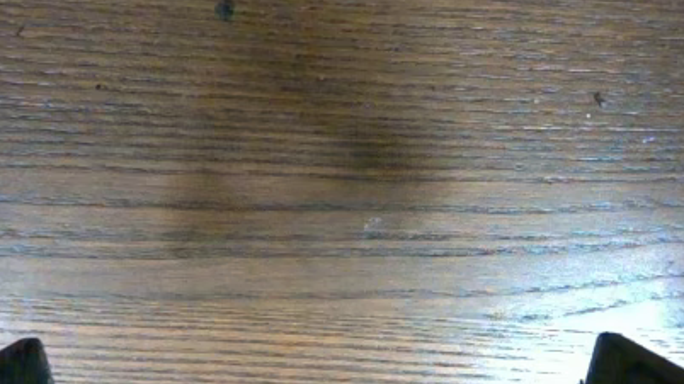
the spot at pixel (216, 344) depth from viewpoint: 13.0 cm
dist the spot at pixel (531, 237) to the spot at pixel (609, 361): 4.2 cm
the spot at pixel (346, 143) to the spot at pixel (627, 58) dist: 6.4 cm
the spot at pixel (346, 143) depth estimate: 12.0 cm
